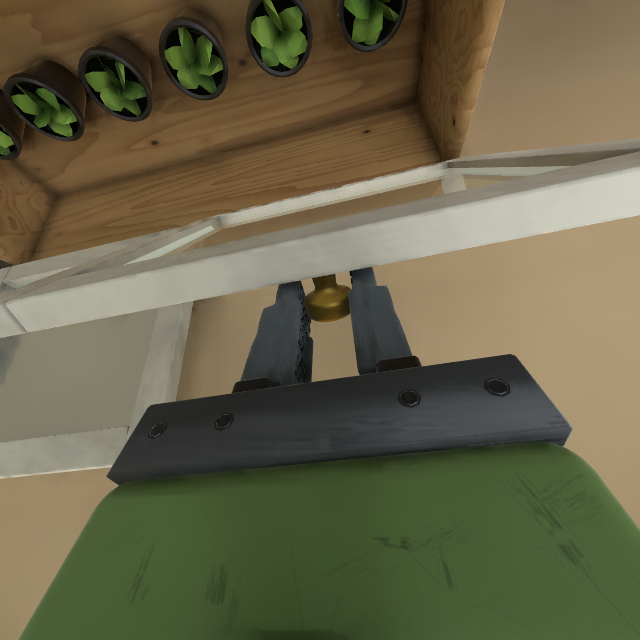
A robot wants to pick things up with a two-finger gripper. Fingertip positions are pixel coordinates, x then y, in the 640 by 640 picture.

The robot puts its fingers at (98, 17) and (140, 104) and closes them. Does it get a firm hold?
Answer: No

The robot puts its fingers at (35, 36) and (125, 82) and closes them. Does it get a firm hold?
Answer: No

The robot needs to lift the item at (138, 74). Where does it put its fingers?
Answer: [[78, 46], [157, 104]]

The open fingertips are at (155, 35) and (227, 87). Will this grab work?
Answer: Yes

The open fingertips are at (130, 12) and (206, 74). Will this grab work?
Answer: No

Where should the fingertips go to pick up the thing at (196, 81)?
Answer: [[157, 29], [232, 75]]

